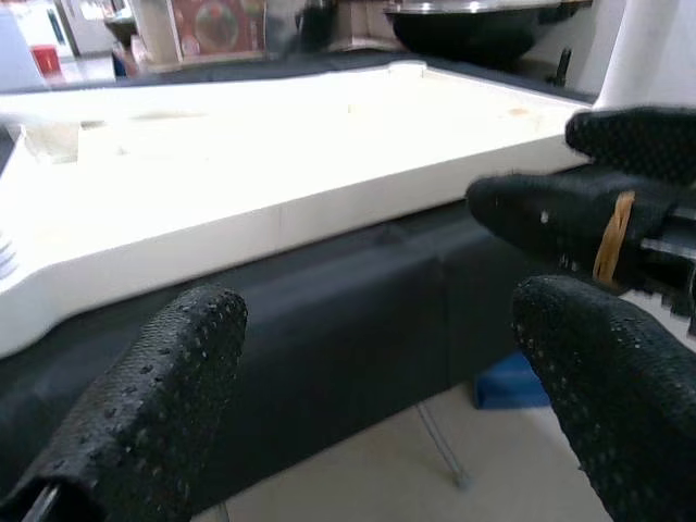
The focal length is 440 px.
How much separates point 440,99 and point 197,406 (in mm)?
582

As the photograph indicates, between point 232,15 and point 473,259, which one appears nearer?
point 473,259

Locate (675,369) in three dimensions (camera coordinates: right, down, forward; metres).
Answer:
(0.046, 0.015, 0.063)

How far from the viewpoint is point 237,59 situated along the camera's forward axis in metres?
0.967

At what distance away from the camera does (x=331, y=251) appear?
302mm

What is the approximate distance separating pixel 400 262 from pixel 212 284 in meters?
0.121

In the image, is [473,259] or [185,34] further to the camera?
[185,34]

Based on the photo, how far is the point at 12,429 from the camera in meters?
0.195

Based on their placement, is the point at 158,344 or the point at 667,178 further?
the point at 667,178

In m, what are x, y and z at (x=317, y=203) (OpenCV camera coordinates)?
(-0.025, -0.041, 0.306)

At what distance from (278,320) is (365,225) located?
0.113 metres

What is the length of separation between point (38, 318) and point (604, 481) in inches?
10.18

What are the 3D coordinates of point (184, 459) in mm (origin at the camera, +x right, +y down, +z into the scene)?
(-26, 30, 66)

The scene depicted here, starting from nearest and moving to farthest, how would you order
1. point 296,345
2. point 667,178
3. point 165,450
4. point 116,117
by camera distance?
point 165,450, point 667,178, point 296,345, point 116,117

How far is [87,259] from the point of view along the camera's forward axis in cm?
23.7

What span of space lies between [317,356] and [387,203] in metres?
0.142

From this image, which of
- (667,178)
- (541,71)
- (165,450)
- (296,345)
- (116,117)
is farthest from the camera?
(541,71)

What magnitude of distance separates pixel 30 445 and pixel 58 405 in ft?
0.062

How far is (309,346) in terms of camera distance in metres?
0.237

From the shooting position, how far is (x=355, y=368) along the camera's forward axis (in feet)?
0.822

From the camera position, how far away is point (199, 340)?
7.5 cm

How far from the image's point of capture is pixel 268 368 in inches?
8.91

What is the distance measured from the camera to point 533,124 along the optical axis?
0.473 meters
